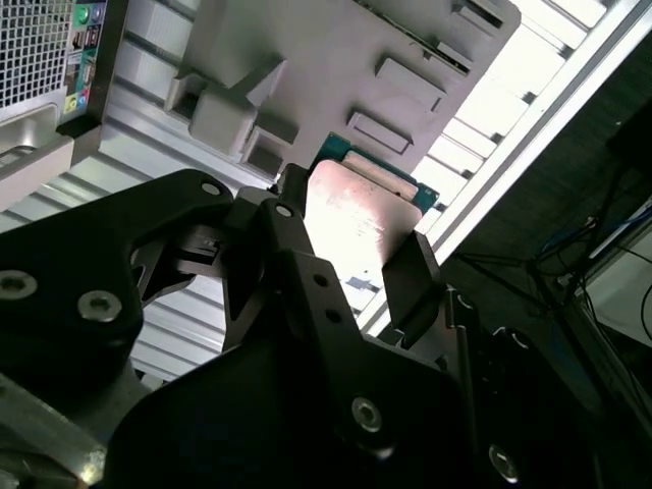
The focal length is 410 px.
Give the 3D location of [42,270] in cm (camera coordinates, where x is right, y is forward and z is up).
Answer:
(-4.6, 6.6, -0.5)

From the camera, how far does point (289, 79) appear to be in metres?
0.330

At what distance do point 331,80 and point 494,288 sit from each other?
4.269 ft

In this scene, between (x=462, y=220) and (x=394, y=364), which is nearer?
(x=394, y=364)

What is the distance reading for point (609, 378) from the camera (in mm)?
929

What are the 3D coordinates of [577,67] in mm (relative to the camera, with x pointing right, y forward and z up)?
(199, 315, 137)

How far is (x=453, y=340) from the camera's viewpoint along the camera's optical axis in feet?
0.327

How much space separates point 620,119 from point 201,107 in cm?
131.9

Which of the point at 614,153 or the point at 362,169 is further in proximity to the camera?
the point at 614,153

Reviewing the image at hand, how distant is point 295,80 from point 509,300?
1380 mm

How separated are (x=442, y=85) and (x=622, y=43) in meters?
0.135

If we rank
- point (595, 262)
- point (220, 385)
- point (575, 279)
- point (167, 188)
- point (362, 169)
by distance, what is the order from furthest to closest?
point (595, 262), point (575, 279), point (362, 169), point (167, 188), point (220, 385)

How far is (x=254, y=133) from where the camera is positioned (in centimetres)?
31.6

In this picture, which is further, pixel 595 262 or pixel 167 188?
pixel 595 262

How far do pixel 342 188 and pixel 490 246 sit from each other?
53.50 inches

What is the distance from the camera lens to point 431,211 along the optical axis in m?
0.395

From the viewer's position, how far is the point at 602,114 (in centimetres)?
112.6

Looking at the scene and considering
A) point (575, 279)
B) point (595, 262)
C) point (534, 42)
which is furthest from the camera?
point (595, 262)

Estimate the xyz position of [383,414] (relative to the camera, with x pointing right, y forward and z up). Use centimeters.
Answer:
(1.0, 6.6, -2.8)

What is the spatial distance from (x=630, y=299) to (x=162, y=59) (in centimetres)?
151.1

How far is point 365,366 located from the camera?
0.240 feet

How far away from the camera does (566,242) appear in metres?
1.226

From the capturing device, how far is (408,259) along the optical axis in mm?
149
